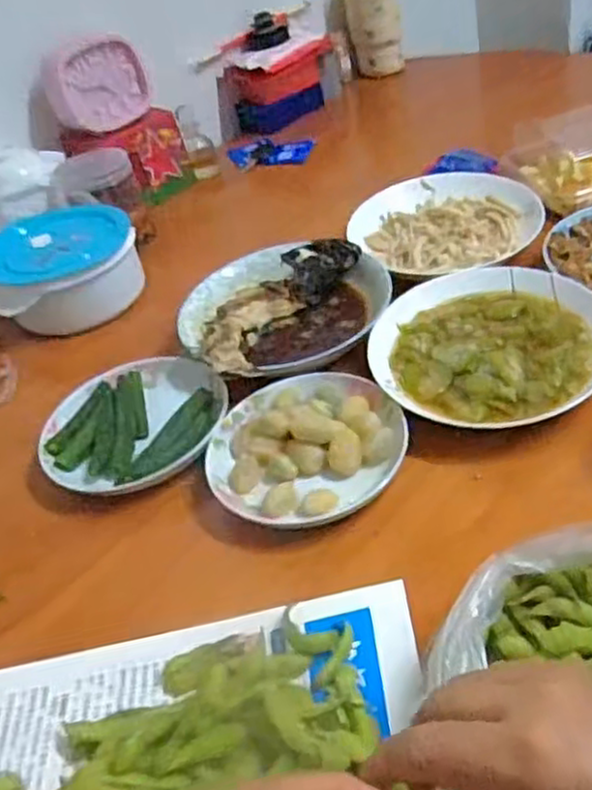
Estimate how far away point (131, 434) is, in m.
0.59
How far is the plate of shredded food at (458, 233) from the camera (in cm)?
77.8
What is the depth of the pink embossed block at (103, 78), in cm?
86.7
